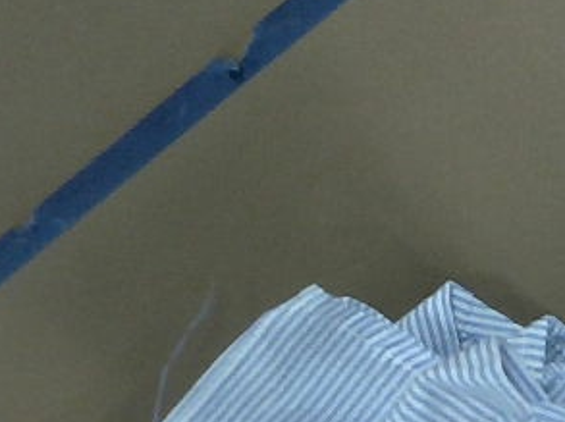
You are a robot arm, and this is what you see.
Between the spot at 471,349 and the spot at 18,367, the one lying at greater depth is the spot at 18,367.
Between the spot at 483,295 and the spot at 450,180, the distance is 32 mm.
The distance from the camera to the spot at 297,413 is 221 mm.
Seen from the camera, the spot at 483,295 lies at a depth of 229 mm.
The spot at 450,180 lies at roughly 224 mm from the camera.
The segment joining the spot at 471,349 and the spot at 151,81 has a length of 104 mm.
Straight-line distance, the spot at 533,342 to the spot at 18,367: 139 mm.
